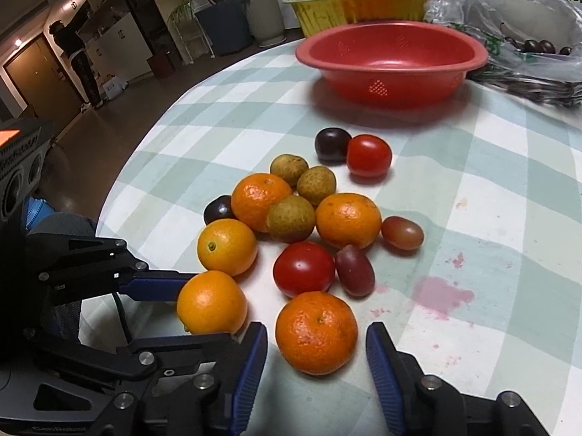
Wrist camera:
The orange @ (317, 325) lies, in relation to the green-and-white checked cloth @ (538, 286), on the left side of it in the image.
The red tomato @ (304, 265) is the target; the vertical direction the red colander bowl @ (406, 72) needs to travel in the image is down.
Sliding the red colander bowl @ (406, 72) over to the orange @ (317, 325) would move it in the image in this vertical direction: down.
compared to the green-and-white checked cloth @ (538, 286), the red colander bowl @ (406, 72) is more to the left in this shot.
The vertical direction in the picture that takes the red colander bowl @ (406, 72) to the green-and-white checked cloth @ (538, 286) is down.
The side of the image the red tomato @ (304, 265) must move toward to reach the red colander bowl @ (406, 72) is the right.
